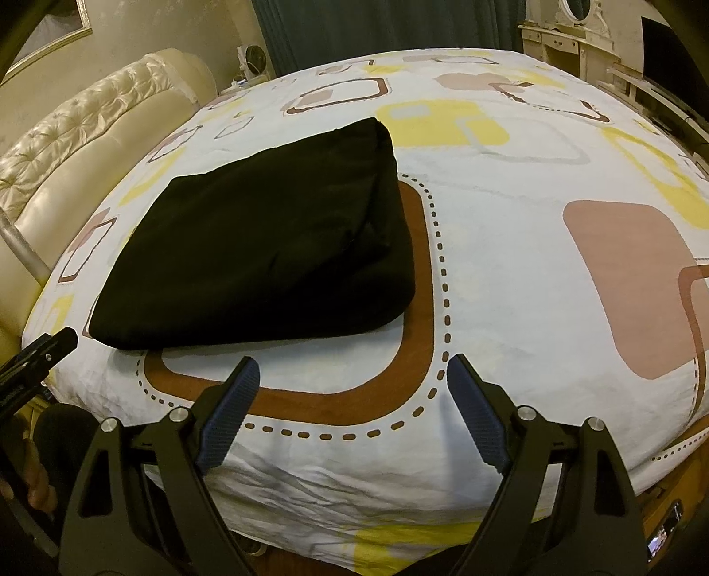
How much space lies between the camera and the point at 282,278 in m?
0.13

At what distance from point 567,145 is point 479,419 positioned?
0.38m

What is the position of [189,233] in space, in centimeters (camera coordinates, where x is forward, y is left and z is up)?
(20.5, 14.4, 4.6)

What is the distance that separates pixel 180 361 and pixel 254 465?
0.10 metres

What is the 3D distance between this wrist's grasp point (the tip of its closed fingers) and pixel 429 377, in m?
0.04

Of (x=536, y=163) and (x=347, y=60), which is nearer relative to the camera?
(x=536, y=163)

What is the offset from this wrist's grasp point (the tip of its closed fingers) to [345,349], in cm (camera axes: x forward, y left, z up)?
(2.9, 0.6, -0.1)

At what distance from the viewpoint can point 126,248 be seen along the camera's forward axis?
222 mm

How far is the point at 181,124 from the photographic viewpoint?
1.09m

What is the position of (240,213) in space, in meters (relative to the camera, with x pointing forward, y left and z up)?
(0.196, 0.089, 0.057)

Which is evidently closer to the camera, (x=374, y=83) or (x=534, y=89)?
(x=534, y=89)

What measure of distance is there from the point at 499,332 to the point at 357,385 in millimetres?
88

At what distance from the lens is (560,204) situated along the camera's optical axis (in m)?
0.19

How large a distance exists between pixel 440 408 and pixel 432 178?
0.681ft

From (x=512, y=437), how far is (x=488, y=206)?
19.5 centimetres

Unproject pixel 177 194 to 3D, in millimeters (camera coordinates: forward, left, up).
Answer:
(262, 210, 109)

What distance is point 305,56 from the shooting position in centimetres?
207.0

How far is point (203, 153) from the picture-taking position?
0.51m

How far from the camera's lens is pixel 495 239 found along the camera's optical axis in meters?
0.18

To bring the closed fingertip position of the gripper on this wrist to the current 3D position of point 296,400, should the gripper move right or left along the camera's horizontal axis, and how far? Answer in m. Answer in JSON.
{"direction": "left", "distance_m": 0.034}

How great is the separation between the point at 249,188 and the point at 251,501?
0.23 m

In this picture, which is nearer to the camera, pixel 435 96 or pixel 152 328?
pixel 152 328

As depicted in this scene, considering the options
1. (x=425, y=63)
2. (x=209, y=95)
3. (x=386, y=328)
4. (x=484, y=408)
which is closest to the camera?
(x=484, y=408)

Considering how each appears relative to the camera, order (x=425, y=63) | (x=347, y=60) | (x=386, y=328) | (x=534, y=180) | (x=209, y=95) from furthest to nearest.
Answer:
(x=209, y=95) > (x=347, y=60) > (x=425, y=63) > (x=534, y=180) > (x=386, y=328)

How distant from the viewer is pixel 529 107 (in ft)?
1.09

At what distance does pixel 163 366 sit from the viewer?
0.18 meters

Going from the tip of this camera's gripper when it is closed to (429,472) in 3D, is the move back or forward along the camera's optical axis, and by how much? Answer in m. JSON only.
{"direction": "back", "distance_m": 0.023}
